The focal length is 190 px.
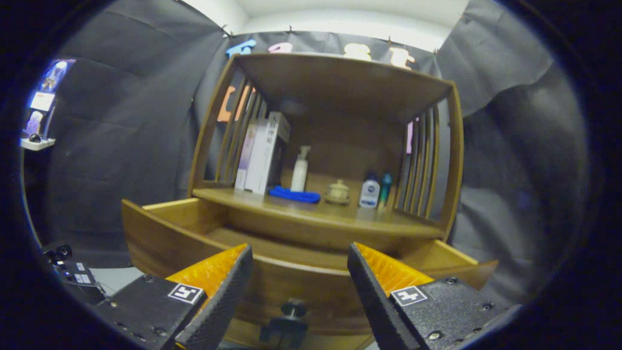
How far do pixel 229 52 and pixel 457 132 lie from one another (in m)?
1.560

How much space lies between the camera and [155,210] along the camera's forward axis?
22.2 cm

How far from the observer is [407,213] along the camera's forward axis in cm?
50.3

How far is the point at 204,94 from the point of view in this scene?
1.021 meters

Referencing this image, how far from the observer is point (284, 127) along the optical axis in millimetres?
597

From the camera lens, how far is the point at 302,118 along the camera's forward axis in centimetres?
69.3

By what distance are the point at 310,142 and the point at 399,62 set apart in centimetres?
96.8

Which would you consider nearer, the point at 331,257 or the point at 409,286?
the point at 409,286

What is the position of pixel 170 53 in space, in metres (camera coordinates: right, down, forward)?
(-0.876, -0.868, 0.690)

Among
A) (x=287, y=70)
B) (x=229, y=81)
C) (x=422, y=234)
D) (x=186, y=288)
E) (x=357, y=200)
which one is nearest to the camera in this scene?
(x=186, y=288)

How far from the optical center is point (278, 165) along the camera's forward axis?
0.620m

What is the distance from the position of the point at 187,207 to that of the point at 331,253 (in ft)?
1.115

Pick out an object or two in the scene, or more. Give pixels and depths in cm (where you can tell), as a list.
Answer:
- small tan jar (337,192): 59.5 cm
- countertop (308,211)
- white pump bottle (300,169): 64.0 cm
- teal bottle (385,185): 63.2 cm
- wooden top shelf (337,82): 46.5 cm

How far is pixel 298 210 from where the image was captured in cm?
39.3

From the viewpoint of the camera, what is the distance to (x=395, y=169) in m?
0.651

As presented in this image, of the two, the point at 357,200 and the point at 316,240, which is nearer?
the point at 316,240

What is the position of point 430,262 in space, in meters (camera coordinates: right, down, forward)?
(0.232, 0.195, 0.280)

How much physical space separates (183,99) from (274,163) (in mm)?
939
